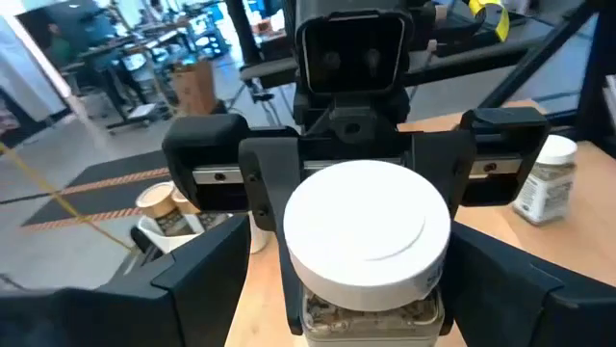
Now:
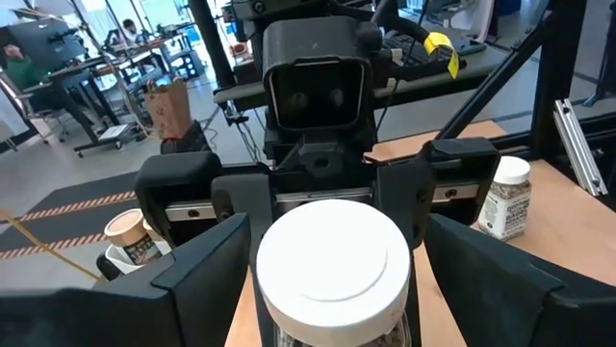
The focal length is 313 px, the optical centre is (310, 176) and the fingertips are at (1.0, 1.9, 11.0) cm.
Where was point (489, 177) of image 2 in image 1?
[534, 152]
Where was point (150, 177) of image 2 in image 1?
[178, 138]
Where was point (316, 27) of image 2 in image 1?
out of view
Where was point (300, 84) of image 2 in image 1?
[334, 42]
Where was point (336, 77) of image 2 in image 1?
[373, 35]
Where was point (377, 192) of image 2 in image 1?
[411, 162]
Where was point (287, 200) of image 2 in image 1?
[315, 168]
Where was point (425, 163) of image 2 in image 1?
[466, 132]
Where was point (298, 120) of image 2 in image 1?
[330, 82]
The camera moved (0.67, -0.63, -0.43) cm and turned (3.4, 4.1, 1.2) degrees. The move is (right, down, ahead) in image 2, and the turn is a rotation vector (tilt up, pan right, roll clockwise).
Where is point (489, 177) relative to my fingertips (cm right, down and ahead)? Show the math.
Match in image 1: (534, 152)
Lens distortion: small, but there's too little parallax to triangulate reliably
Depth ≈ 15.9 cm
Right of the camera = (x − centre x) × depth ÷ focal length = (489 − 310) × 15.9 ÷ 313 = 9.1 cm
Down from the camera = (y − centre y) × depth ÷ focal length = (177 − 176) × 15.9 ÷ 313 = 0.1 cm
Offset = (right, down, depth) − fingertips = (9.1, 0.1, 15.9) − (1.0, 1.9, 11.0) = (8.1, -1.8, 4.9) cm
Would closing now pinch that exact spot? no
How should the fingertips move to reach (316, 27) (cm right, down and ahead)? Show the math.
Match in image 1: out of view, so can't triangulate
Depth ≈ 14.9 cm
Right of the camera = (x − centre x) × depth ÷ focal length = (316 − 310) × 14.9 ÷ 313 = 0.3 cm
Down from the camera = (y − centre y) × depth ÷ focal length = (27 − 176) × 14.9 ÷ 313 = -7.1 cm
Offset = (right, down, depth) − fingertips = (0.3, -7.1, 14.9) − (1.0, 1.9, 11.0) = (-0.7, -9.0, 3.9) cm
Would closing now pinch that exact spot? no
